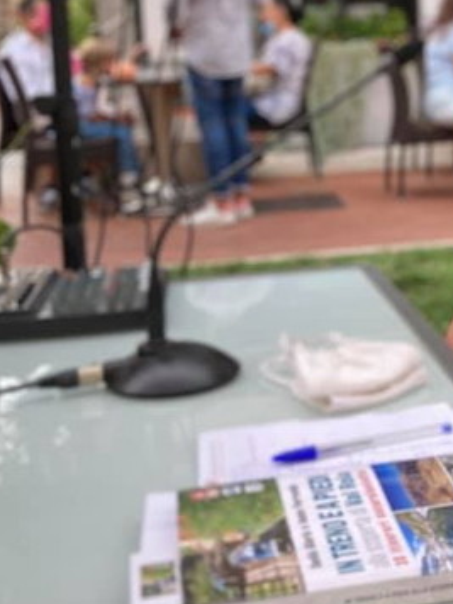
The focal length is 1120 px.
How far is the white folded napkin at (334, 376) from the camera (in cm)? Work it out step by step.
Endpoints: (262, 372), (427, 372)
True size ≈ 21.4 cm
Size in the image = 427 - 262 = 165 px
Distance = focal length * true size / size in the image = 1120 * 21.4 / 165 = 145.3 cm
